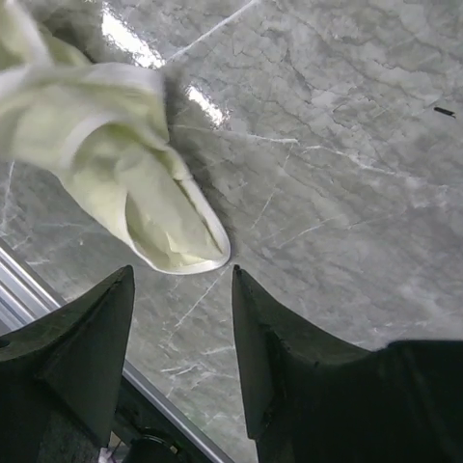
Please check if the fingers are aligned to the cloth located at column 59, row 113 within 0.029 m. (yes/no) no
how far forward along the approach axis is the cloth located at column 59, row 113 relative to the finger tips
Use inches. 4.1 in
